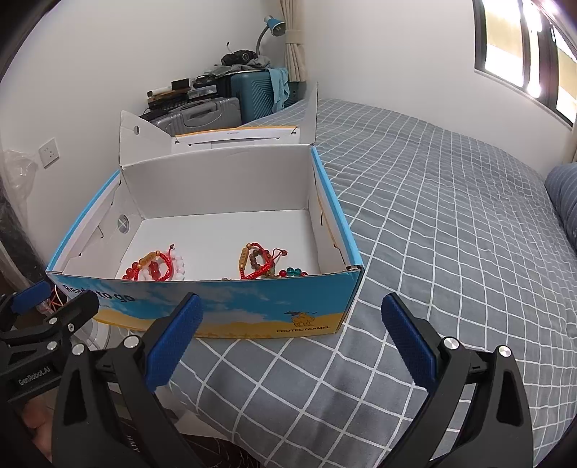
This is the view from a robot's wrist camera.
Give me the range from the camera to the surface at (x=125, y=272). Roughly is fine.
It's 0.28 m away.
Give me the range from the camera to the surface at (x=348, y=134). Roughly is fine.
It's 0.82 m away.
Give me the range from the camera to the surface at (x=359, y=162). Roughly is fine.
It's 0.60 m away.
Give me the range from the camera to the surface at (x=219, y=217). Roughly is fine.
It's 0.37 m away.
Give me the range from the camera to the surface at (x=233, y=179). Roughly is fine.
It's 0.34 m away.
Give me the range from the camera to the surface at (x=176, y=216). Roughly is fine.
It's 0.38 m away.
